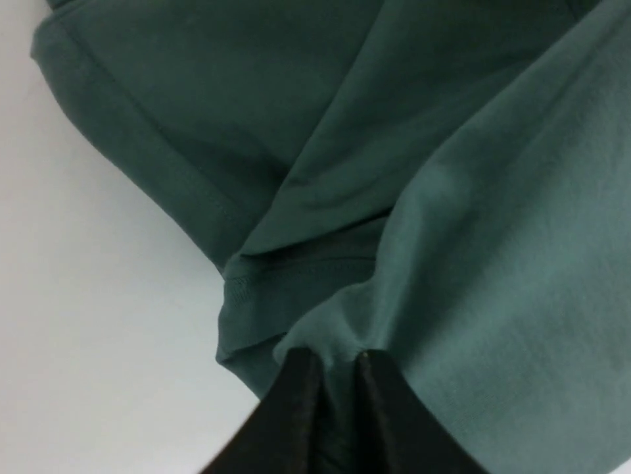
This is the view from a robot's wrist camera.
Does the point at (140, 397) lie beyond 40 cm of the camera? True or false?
False

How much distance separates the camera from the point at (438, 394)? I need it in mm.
138 mm

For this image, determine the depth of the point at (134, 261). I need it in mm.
241 mm

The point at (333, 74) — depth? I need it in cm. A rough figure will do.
19 cm

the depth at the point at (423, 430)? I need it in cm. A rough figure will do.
8 cm

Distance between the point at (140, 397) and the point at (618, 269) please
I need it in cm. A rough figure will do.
20 cm

